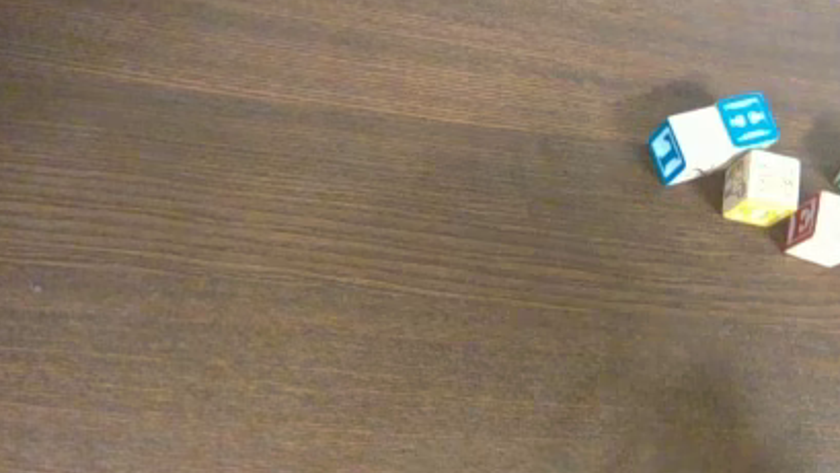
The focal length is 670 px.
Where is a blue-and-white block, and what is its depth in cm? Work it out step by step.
Location: (707, 134)
Edges: (651, 158), (772, 117)
Size in the image = √((772 - 651)² + (158 - 117)²) = 128 px
True size ≈ 7.0 cm
Distance from the camera = focal length · true size / size in the image = 670 · 7.0 / 128 = 36.6 cm
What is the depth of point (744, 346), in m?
0.38
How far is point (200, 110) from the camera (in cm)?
36.7
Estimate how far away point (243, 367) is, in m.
0.34
